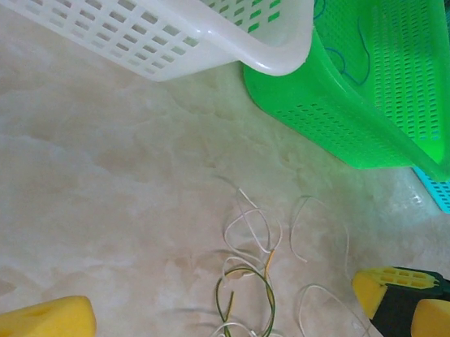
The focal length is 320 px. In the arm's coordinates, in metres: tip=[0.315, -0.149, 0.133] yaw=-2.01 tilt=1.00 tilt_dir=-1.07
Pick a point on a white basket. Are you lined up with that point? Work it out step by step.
White basket: pixel (164, 40)
Going straight down, the gripper lands at: (109, 303)
Offset right in the image: about -0.015 m (as if seen from straight overhead; perspective puts the point's pixel right of the landing spot)
Offset up in the image: about 0.123 m
Image right, in the arm's axes = (cos(yaw), sin(yaw)) = (cos(-2.01), sin(-2.01)) = (-0.425, -0.905)
Image up, in the arm's axes = (-sin(yaw), cos(yaw)) = (0.905, -0.425)
Move = offset right * image right + offset up * image up = -0.015 * (-0.425, -0.905) + 0.123 * (0.905, -0.425) = (0.118, -0.039) m
Target = tip + move = (0.315, -0.149) + (0.118, -0.039) = (0.433, -0.188) m
Distance to move = sqrt(0.118^2 + (-0.039)^2) = 0.124 m
Lined up (within 0.02 m)? 0.124 >= 0.02, so no
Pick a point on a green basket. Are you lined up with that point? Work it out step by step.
Green basket: pixel (368, 65)
Going straight down, the gripper lands at: (109, 303)
Offset right in the image: about 0.291 m
Offset up in the image: about 0.302 m
Image right, in the arm's axes = (cos(yaw), sin(yaw)) = (cos(-2.01), sin(-2.01)) = (-0.425, -0.905)
Image up, in the arm's axes = (-sin(yaw), cos(yaw)) = (0.905, -0.425)
Move = offset right * image right + offset up * image up = 0.291 * (-0.425, -0.905) + 0.302 * (0.905, -0.425) = (0.150, -0.392) m
Target = tip + move = (0.315, -0.149) + (0.150, -0.392) = (0.465, -0.541) m
Distance to move = sqrt(0.150^2 + (-0.392)^2) = 0.420 m
Lined up (within 0.02 m)? 0.420 >= 0.02, so no
